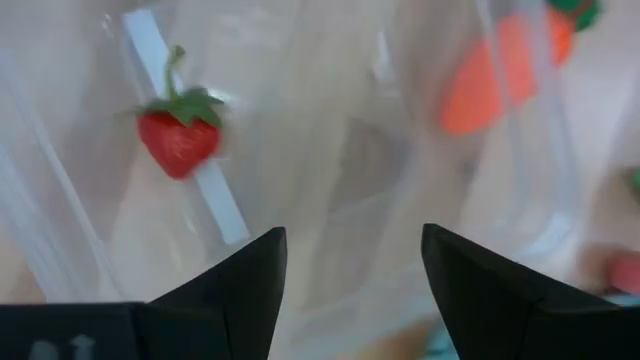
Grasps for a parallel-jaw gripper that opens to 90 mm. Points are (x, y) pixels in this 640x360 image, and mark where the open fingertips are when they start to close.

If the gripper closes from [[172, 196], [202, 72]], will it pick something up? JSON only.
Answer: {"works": true}

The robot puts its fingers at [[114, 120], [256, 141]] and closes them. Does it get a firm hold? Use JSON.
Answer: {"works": true}

